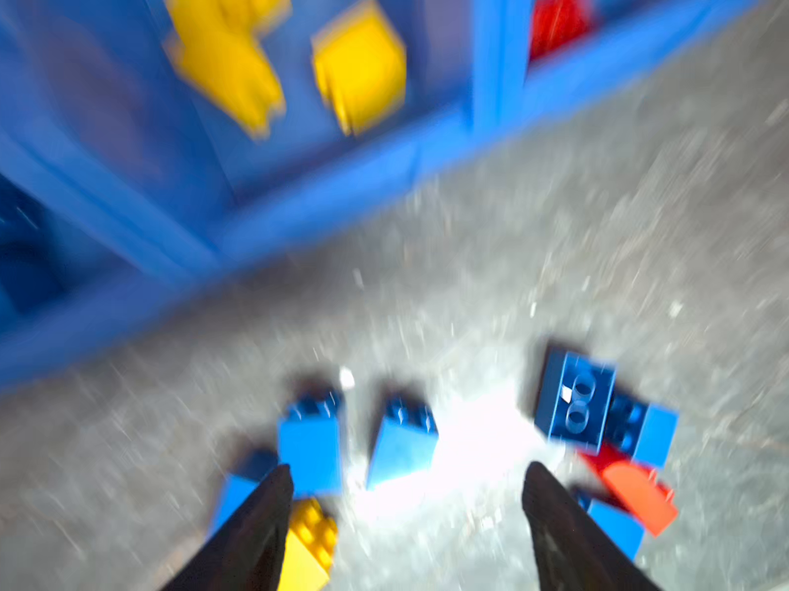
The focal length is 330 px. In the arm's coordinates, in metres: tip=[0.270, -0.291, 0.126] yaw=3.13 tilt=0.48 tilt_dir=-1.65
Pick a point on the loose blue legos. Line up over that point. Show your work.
Loose blue legos: pixel (402, 440)
Spot straight below the gripper: (397, 381)
Offset right in the image: about 0.001 m
Offset up in the image: about -0.023 m
Image right, in the arm's axes = (cos(yaw), sin(yaw)) = (cos(3.13), sin(3.13)) = (-1.000, 0.012)
Image up, in the arm's axes = (-sin(yaw), cos(yaw)) = (-0.012, -1.000)
Move = offset right * image right + offset up * image up = 0.001 * (-1.000, 0.012) + (-0.023) * (-0.012, -1.000) = (-0.001, 0.023) m
Goal = tip + move = (0.270, -0.291) + (-0.001, 0.023) = (0.269, -0.268) m
Distance to move = sqrt((-0.001)^2 + 0.023^2) = 0.023 m
Lined up already (within 0.02 m)? 0.023 >= 0.02, so no
